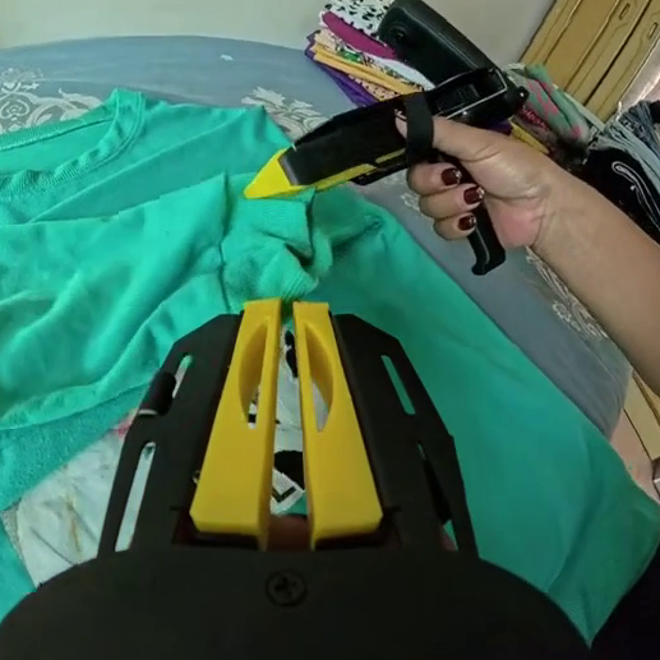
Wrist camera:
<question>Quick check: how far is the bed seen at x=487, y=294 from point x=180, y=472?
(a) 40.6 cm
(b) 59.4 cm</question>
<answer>(a) 40.6 cm</answer>
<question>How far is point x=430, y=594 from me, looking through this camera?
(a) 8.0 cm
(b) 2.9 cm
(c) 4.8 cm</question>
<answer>(c) 4.8 cm</answer>
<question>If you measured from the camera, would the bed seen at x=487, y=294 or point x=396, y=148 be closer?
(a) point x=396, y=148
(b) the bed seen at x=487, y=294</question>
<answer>(a) point x=396, y=148</answer>
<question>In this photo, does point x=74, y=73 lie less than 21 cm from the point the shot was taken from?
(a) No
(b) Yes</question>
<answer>(a) No</answer>
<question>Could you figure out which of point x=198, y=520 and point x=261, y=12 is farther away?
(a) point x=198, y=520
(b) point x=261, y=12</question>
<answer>(b) point x=261, y=12</answer>
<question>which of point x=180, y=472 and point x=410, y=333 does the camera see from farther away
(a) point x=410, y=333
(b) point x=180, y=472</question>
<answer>(a) point x=410, y=333</answer>
